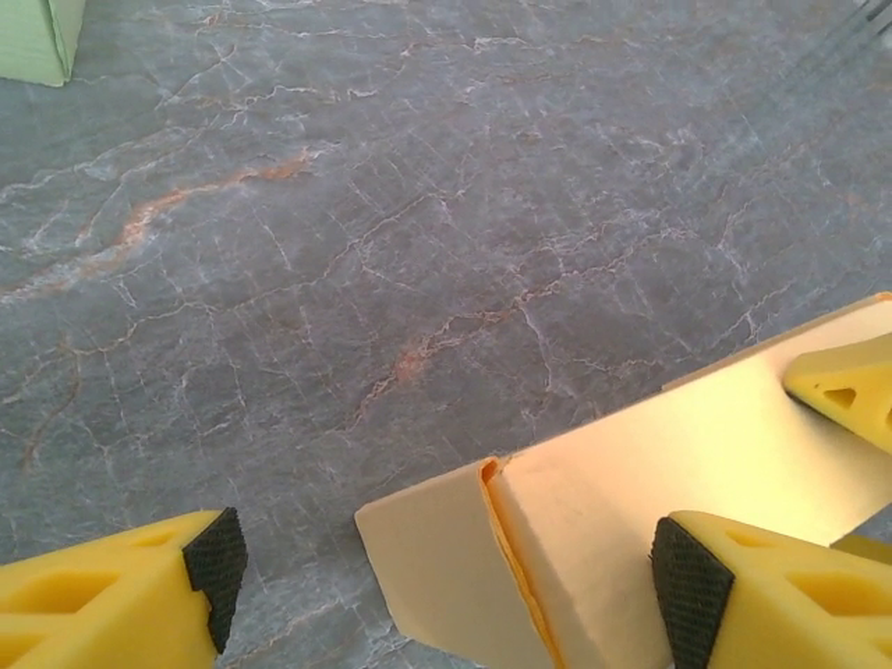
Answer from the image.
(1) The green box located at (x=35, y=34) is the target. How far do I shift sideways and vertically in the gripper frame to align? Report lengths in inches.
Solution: Move 5.8 inches to the left and 3.3 inches up.
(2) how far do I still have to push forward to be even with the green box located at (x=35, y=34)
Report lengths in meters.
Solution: Looks like 0.150 meters.
